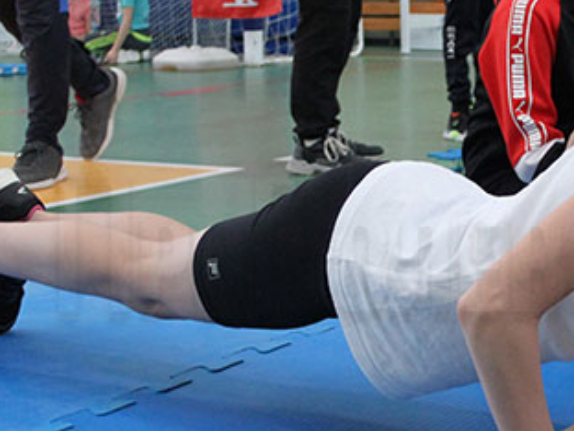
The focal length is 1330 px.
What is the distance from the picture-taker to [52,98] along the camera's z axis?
13.2ft

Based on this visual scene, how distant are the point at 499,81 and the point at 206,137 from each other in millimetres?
3168

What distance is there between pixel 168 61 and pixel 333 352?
23.2ft

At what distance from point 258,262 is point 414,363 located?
0.92 ft

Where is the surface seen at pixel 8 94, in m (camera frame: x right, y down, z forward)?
(-1.49, -0.65, 7.44)

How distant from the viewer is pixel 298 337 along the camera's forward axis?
2307 millimetres

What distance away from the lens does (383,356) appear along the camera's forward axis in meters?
1.68

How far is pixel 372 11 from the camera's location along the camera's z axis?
11.3 meters

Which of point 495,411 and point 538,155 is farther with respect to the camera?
point 538,155

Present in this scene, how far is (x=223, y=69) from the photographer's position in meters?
9.06

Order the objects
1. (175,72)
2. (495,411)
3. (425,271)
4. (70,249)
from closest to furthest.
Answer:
(495,411), (425,271), (70,249), (175,72)

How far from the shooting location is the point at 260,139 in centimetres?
527

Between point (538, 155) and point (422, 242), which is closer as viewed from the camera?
point (422, 242)

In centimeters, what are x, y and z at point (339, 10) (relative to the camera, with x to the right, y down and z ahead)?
(17, -65, 424)

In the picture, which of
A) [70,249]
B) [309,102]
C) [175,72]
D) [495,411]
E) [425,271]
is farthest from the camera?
[175,72]

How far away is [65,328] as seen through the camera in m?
2.40

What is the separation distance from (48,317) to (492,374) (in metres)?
1.30

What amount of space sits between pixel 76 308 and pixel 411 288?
1052 mm

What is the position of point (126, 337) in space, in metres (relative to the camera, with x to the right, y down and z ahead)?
(-0.27, 0.21, 2.32)

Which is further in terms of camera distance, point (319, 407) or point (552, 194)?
point (319, 407)

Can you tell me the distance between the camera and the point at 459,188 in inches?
68.9

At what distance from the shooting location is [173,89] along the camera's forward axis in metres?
7.66

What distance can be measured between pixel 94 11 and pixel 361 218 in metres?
8.80
